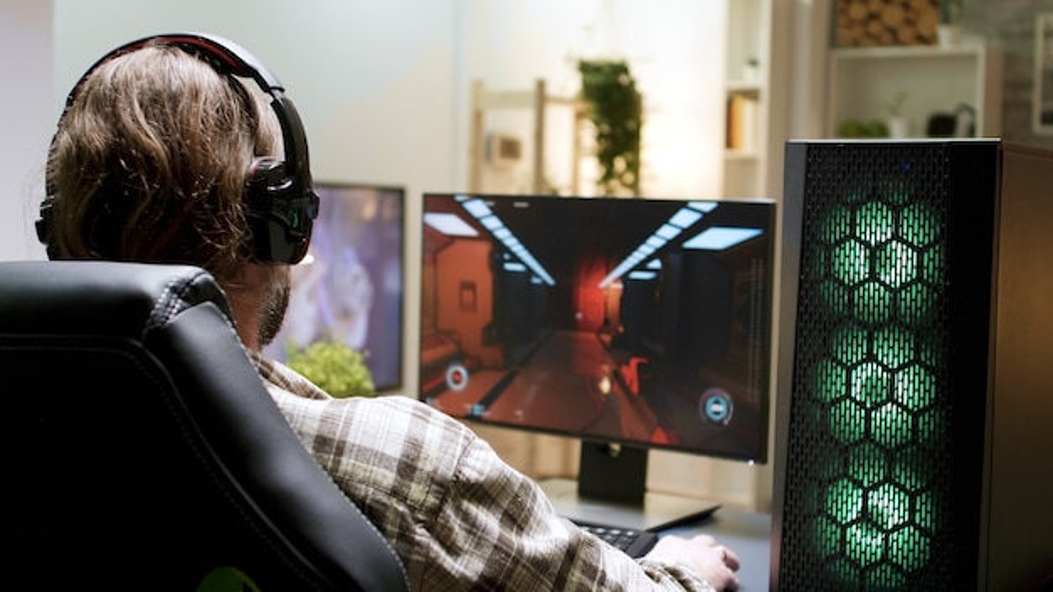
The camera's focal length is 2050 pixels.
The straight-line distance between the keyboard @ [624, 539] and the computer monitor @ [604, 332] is 1.2ft.
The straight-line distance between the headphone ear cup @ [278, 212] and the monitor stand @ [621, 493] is 3.4ft.
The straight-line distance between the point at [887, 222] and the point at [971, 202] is 0.3ft.
